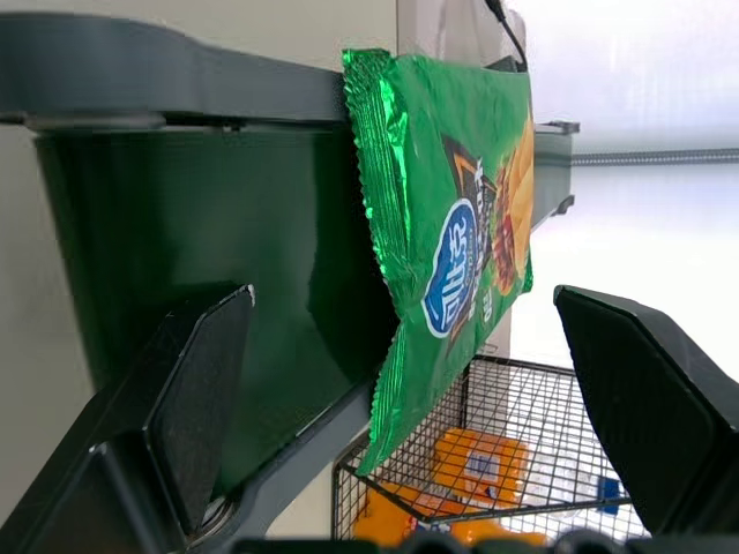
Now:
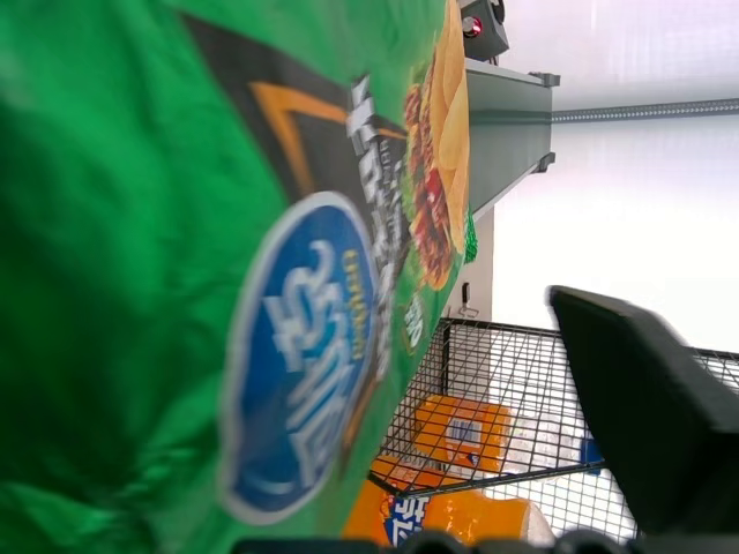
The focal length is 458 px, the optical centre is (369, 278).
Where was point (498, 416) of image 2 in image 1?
[517, 450]
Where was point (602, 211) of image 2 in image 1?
[620, 253]
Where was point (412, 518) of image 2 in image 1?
hidden
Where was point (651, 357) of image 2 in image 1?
on the gripper
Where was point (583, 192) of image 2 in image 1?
[602, 233]
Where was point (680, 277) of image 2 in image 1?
[700, 320]
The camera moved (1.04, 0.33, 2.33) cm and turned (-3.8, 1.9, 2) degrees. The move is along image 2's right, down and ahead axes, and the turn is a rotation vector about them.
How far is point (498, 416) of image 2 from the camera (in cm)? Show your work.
Same point in image 1: (517, 450)
Lens distortion: small
With the camera's turn undone = (517, 450) rotated by (3.8, -1.9, -2) degrees = (503, 410)
Shift in y = 410 − 416 = -6 px, too small to triangulate
Depth by eye ≈ 47.7 cm
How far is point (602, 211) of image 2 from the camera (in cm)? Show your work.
Same point in image 1: (620, 253)
Lens distortion: small
With the camera's turn undone = (620, 253) rotated by (3.8, -1.9, -2) degrees = (601, 215)
Shift in y = 215 − 211 = 4 px, too small to triangulate
Depth by eye ≈ 83.9 cm
